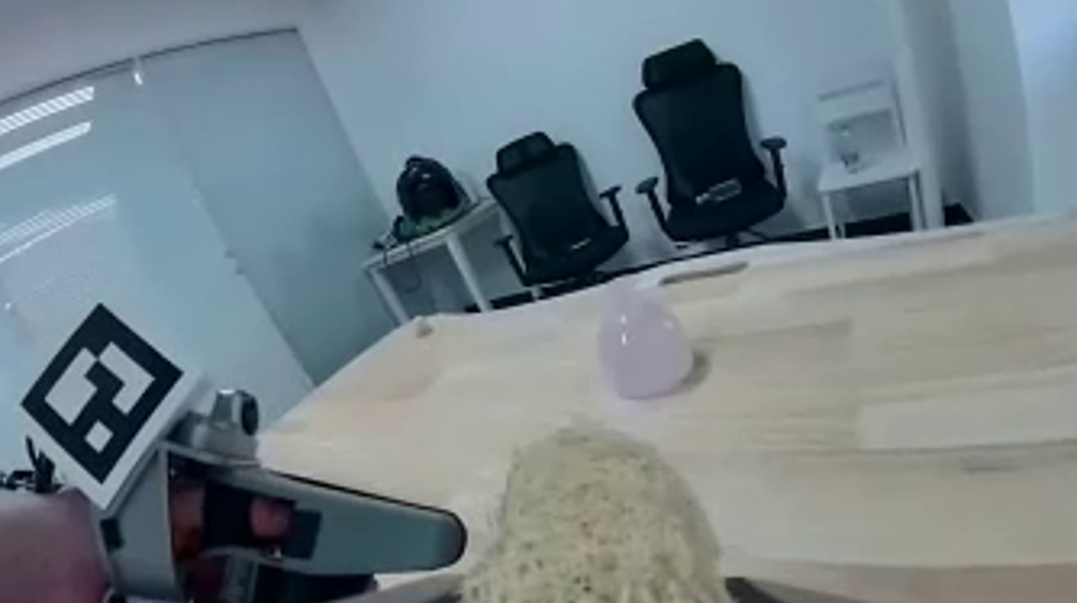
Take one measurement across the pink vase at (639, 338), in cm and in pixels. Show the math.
True size ≈ 6.9 cm
Endpoints: (601, 358), (676, 320)
Size in the image = sqrt((676 - 601)^2 + (358 - 320)^2) = 84 px
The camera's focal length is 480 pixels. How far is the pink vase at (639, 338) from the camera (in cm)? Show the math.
Distance from the camera = focal length * true size / size in the image = 480 * 6.9 / 84 = 39.4 cm
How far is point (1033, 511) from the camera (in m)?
0.178
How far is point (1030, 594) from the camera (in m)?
0.149
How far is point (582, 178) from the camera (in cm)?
247.6
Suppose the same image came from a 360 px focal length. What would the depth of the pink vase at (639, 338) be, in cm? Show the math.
Distance from the camera = focal length * true size / size in the image = 360 * 6.9 / 84 = 29.6 cm
